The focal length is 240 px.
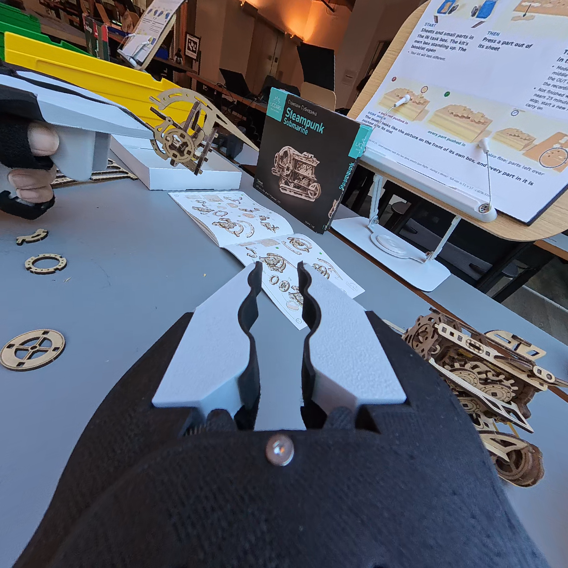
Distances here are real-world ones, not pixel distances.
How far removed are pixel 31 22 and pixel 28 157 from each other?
1.497 metres

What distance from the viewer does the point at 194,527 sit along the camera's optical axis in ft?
0.133

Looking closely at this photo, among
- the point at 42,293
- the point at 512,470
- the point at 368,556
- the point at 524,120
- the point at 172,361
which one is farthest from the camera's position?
the point at 524,120

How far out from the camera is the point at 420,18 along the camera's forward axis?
34.5cm

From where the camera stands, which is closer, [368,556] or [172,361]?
[368,556]

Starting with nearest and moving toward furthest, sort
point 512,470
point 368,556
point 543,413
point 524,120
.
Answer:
point 368,556 → point 512,470 → point 543,413 → point 524,120

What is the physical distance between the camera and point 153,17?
899mm

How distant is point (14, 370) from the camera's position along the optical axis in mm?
144

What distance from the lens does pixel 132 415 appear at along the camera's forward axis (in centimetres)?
6.0

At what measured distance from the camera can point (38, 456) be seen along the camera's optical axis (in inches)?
4.74

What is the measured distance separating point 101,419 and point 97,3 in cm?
639.5

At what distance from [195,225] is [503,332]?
1.137ft

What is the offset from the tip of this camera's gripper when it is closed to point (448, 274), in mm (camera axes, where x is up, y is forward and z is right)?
(5, 306, 319)

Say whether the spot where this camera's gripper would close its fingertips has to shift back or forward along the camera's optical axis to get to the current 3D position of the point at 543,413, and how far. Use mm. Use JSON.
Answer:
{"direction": "forward", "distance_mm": 102}

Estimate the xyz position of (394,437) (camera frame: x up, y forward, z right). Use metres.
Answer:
(-0.036, 0.056, 0.026)

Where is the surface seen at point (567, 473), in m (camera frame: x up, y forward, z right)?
(-0.165, 0.207, 0.247)

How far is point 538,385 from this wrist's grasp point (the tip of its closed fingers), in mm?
200

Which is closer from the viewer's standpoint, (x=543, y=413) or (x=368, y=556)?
(x=368, y=556)

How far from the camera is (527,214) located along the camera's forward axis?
0.905 ft

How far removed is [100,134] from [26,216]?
0.356 feet

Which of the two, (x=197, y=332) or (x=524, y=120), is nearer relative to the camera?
(x=197, y=332)

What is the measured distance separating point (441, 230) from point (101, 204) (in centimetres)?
126.4

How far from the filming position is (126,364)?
0.166 meters

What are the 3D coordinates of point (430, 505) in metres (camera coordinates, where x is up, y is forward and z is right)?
(-0.040, 0.043, 0.026)

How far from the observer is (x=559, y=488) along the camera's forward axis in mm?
195

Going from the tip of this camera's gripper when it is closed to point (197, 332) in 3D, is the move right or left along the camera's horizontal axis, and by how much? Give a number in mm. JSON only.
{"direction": "left", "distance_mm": 29}

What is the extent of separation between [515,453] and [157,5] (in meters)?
1.535
